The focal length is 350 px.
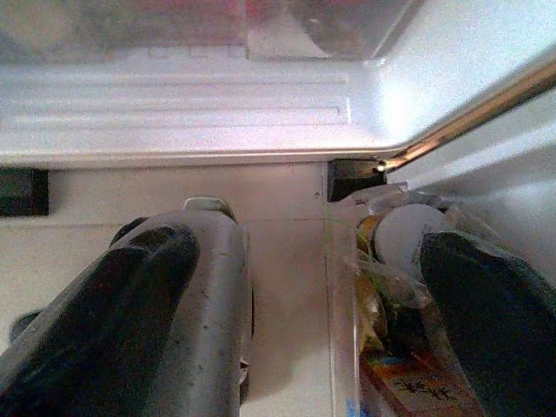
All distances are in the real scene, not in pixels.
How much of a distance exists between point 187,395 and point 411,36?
0.43 m

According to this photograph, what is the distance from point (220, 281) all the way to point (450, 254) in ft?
0.23

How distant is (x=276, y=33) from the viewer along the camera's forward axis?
0.40 m

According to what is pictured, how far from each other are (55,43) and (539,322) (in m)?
0.50

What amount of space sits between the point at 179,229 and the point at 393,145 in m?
0.40

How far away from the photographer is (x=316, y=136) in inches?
17.42

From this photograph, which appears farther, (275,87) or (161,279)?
(275,87)

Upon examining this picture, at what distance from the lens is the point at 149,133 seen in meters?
0.44

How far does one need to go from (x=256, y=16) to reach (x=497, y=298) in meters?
0.38

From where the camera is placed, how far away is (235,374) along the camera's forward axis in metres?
0.10

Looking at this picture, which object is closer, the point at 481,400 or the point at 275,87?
the point at 481,400

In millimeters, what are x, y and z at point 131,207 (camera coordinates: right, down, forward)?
(-215, 4, 521)

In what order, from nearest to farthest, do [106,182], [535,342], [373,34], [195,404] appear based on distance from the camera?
[535,342]
[195,404]
[373,34]
[106,182]

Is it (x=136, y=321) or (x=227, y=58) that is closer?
(x=136, y=321)

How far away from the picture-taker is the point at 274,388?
53.4 centimetres

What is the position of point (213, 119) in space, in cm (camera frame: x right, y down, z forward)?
(-7.9, -10.6, 43.8)

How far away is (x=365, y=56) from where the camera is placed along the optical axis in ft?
1.43

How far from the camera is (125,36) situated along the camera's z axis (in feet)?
1.33

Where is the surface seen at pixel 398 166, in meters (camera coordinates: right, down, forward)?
(0.170, -0.053, 0.489)

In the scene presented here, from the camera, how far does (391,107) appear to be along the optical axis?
1.432ft

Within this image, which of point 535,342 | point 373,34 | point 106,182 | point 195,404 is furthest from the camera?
point 106,182

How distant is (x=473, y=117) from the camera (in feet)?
1.02

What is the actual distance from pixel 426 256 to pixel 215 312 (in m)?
0.06
